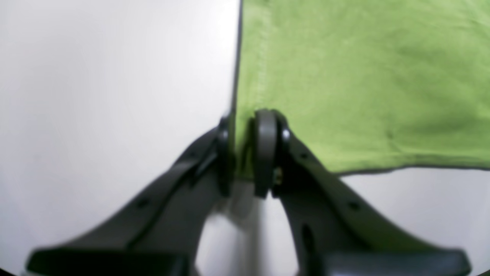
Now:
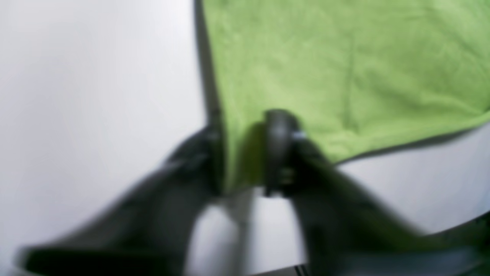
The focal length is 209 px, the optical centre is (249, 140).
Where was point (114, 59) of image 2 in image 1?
[166, 72]
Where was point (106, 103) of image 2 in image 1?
[155, 106]
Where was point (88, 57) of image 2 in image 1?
[147, 70]
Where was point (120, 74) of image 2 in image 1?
[169, 84]
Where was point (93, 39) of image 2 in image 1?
[153, 57]
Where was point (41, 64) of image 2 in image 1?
[114, 74]
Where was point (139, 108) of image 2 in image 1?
[180, 112]
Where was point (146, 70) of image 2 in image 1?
[189, 81]
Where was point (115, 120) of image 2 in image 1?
[160, 121]
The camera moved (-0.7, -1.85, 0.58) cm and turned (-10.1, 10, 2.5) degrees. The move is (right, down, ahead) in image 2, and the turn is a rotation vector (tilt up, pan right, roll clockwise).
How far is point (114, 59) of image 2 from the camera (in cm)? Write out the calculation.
Match in image 1: (166, 72)
Lens distortion: small
With the camera's turn undone = (166, 72) rotated by (10.1, -10, -2.5) degrees = (106, 24)
Shift in y = 24 - 59 = -35 px
Pixels from centre = 24 - 140 = -116 px
Depth = (focal length * move down - pixels from centre * move ahead) / shift = (209 * (-1.85) - (-116) * 0.58) / (-35) = (-386.65 - (-67.28)) / (-35) = -319.37 / (-35) = 9.1 cm
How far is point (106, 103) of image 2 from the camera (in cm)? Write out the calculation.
Match in image 1: (155, 106)
Lens distortion: small
With the camera's turn undone = (155, 106) rotated by (10.1, -10, -2.5) degrees = (98, 66)
Shift in y = 66 - 103 = -37 px
Pixels from centre = 66 - 140 = -74 px
Depth = (focal length * move down - pixels from centre * move ahead) / shift = (209 * (-1.85) - (-74) * 0.58) / (-37) = (-386.65 - (-42.92)) / (-37) = -343.73 / (-37) = 9.3 cm
